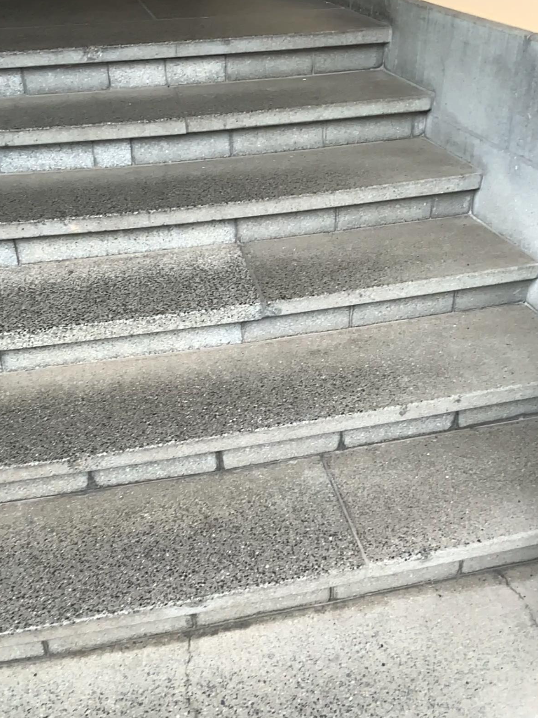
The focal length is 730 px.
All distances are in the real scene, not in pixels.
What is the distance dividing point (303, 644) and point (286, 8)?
8.11 ft

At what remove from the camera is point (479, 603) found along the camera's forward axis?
1.59m

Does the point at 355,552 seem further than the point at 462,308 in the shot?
No

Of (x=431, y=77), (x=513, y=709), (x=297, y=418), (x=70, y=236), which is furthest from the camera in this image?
(x=431, y=77)

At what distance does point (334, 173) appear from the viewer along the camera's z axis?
2218 millimetres

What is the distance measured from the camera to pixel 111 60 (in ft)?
7.86

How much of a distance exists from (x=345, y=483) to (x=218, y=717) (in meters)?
0.59

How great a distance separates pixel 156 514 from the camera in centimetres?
164

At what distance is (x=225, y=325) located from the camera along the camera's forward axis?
1.91m

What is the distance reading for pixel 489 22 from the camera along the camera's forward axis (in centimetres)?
201

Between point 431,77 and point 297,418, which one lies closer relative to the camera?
point 297,418

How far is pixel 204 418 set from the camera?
1.70 m

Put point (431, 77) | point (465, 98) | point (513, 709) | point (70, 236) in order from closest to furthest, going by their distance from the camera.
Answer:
point (513, 709), point (70, 236), point (465, 98), point (431, 77)

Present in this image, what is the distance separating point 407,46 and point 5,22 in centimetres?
147

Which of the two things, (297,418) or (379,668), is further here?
(297,418)

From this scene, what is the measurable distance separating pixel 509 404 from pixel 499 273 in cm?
38

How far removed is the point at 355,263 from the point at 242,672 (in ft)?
3.65

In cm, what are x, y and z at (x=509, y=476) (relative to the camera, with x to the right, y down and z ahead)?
(57, 28, 173)

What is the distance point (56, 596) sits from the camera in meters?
1.45

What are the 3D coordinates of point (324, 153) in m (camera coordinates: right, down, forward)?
(0.18, -0.65, 2.31)

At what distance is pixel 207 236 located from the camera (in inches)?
82.5

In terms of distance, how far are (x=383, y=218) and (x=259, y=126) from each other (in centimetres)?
49

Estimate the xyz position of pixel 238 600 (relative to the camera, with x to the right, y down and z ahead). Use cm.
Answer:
(-6, 49, 148)
